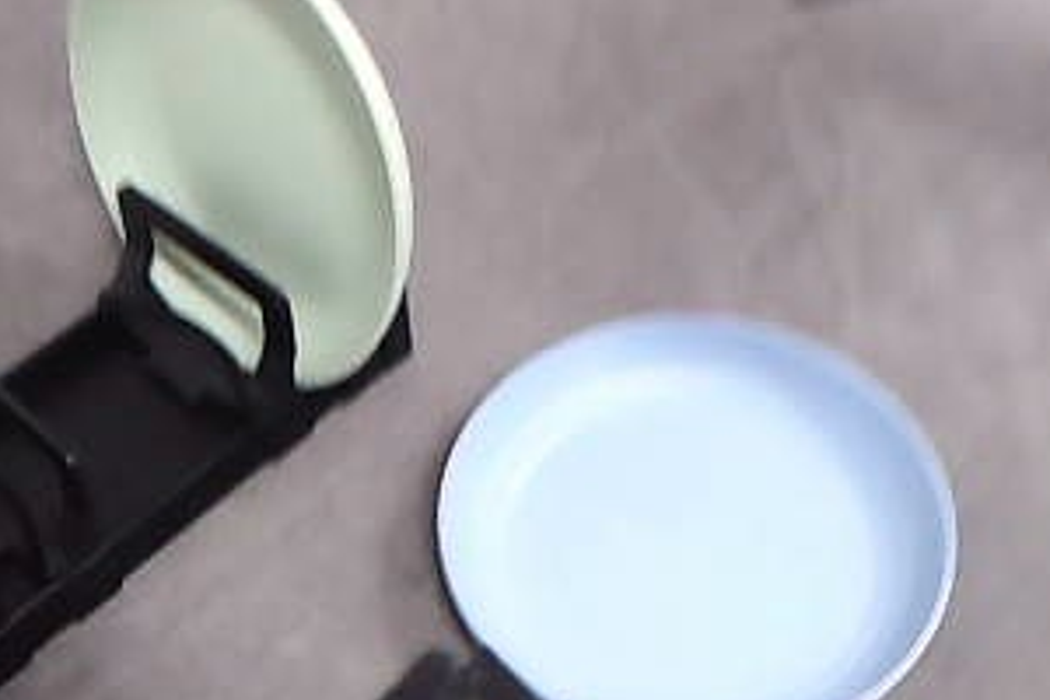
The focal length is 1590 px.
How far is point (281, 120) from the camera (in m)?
0.645
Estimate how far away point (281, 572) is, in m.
0.638
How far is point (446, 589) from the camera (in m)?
0.628
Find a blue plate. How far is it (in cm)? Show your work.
Location: (698, 526)
Edges: (439, 535), (953, 535)
Span in pixels = 953 - 439 = 514 px
Real span ≈ 19.8 cm
Depth = focal length · real span / span in pixels = 1590 · 19.8 / 514 = 61.2 cm
